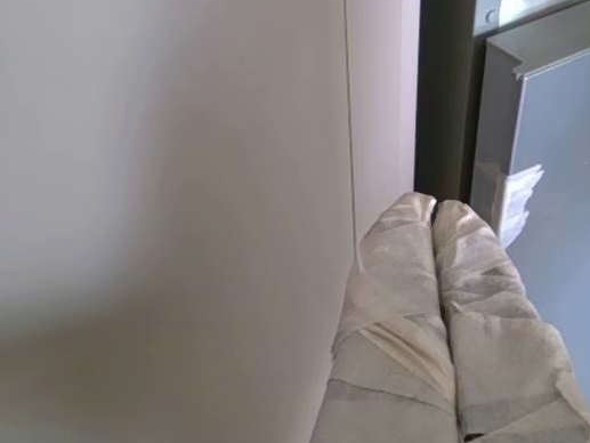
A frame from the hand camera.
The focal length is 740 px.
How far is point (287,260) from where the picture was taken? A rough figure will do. Approx. 643 millimeters
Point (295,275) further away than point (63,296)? Yes
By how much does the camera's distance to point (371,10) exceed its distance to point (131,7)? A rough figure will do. Approx. 95 millimeters
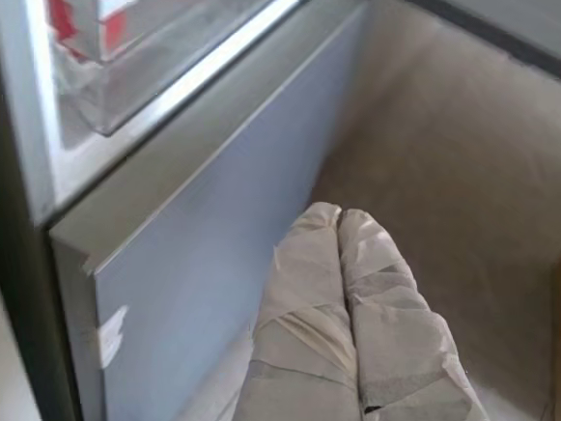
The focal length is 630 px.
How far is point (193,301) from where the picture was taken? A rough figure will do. Approx. 806 millimeters
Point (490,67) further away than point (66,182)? Yes
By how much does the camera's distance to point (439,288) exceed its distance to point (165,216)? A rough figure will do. Approx. 937 millimeters
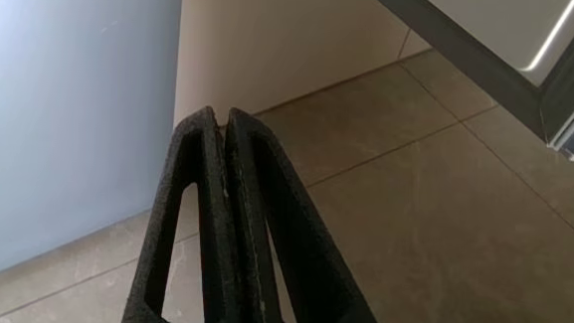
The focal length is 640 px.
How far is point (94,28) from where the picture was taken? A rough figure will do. Approx. 819 millimeters
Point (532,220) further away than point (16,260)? Yes
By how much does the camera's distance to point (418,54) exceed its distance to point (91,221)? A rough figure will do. Approx. 506 millimeters
